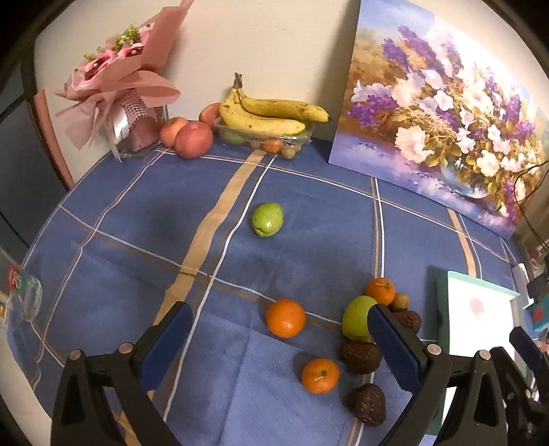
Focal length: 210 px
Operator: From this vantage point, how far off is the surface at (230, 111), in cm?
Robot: 33.4
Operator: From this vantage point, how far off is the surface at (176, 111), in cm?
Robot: 43.4
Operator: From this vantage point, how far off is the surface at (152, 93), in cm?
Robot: 22.6
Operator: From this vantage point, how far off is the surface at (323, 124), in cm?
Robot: 41.3
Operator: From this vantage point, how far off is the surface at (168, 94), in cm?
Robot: 23.7
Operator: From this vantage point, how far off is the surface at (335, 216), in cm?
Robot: 29.7
